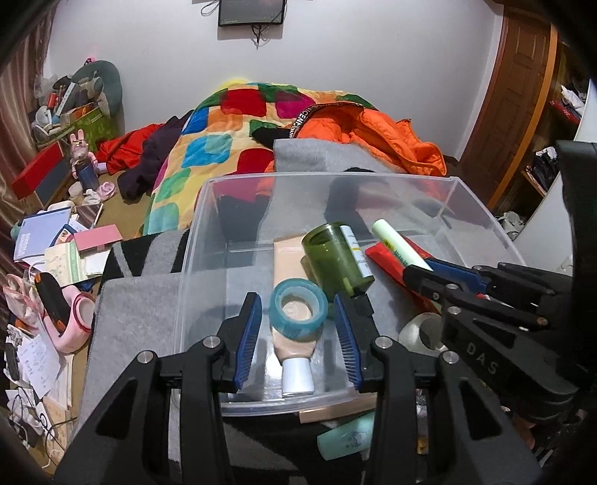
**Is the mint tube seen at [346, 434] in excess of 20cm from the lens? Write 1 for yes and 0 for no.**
0

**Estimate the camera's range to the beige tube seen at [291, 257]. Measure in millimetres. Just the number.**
197

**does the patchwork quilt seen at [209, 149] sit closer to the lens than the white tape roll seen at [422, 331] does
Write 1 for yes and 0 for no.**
0

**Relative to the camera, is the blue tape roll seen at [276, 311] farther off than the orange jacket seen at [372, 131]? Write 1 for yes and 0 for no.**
0

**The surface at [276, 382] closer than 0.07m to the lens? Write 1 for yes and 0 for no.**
0

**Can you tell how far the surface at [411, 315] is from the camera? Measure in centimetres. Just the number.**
17.6

